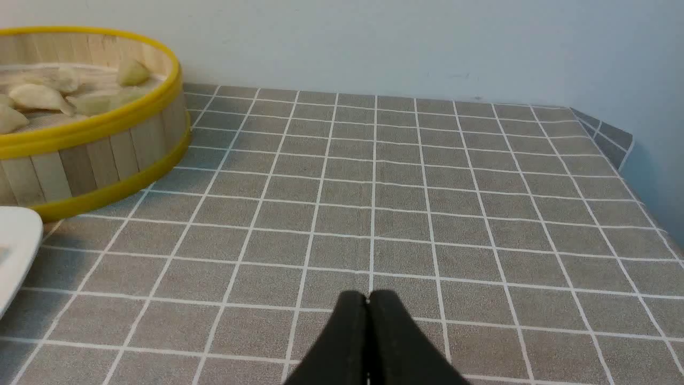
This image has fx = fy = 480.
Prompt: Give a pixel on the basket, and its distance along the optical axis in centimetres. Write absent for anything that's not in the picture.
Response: (101, 160), 37.3 cm

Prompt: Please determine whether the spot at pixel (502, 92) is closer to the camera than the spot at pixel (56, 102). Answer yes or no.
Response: no

